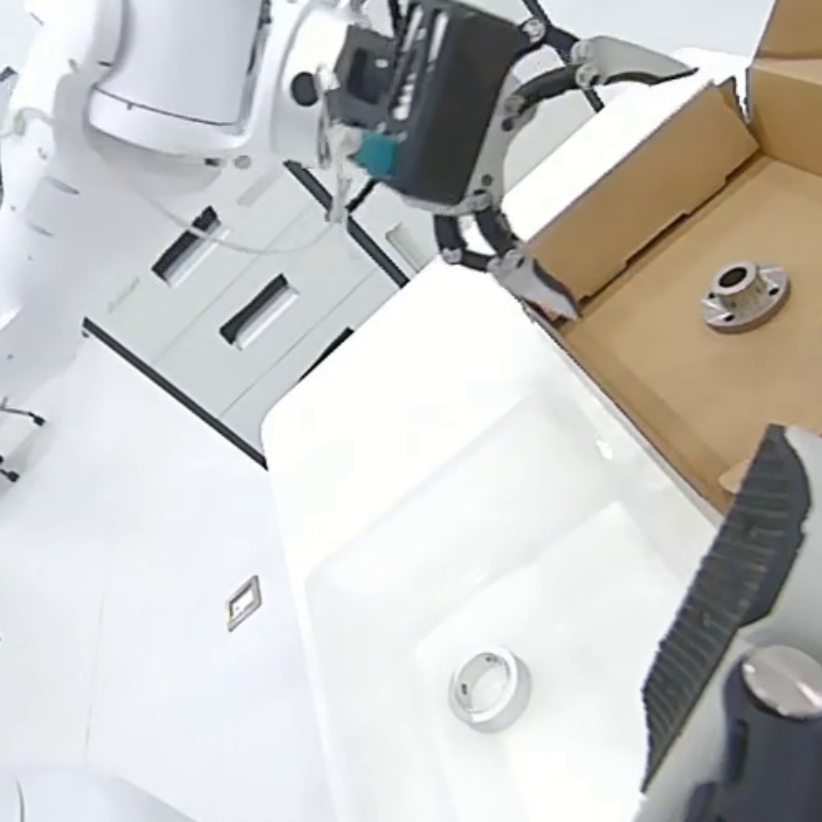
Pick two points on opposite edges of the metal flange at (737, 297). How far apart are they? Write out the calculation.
Physical span ~ 5.5 cm
Edge pixels: (701, 310), (787, 281)
Span in the image = sqrt((787 - 701)**2 + (310 - 281)**2) = 91 px
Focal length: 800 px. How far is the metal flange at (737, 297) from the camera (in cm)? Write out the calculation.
Depth = focal length * physical span / span in the image = 800 * 5.5 / 91 = 48.4 cm
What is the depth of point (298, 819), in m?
1.487
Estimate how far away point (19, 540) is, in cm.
382.3
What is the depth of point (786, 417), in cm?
43.9
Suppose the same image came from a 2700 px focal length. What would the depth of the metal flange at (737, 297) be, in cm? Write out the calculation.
Depth = focal length * physical span / span in the image = 2700 * 5.5 / 91 = 163.2 cm
